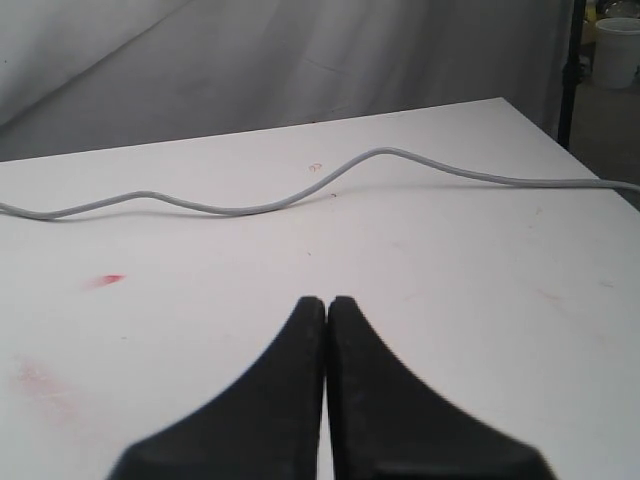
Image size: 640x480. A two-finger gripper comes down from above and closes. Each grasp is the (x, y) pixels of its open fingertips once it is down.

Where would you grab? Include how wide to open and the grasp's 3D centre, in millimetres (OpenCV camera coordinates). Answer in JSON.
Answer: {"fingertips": [[149, 215], [176, 196]], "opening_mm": 40, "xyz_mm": [-165, -16, 524]}

